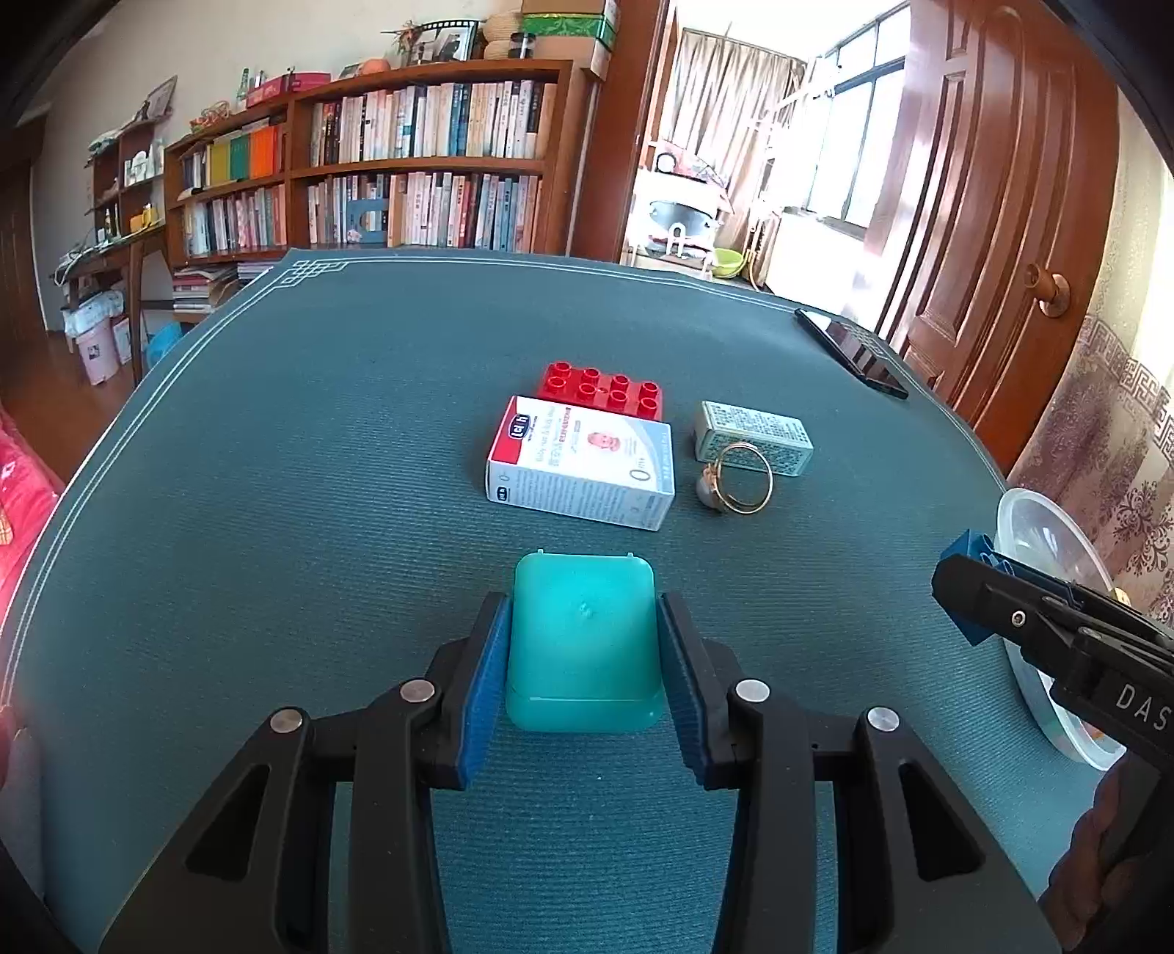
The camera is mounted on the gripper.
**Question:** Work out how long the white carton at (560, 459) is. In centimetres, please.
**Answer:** ~7.4 cm

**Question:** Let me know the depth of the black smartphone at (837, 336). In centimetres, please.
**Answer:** ~42.5 cm

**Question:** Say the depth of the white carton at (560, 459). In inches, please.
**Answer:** ~7.0 in

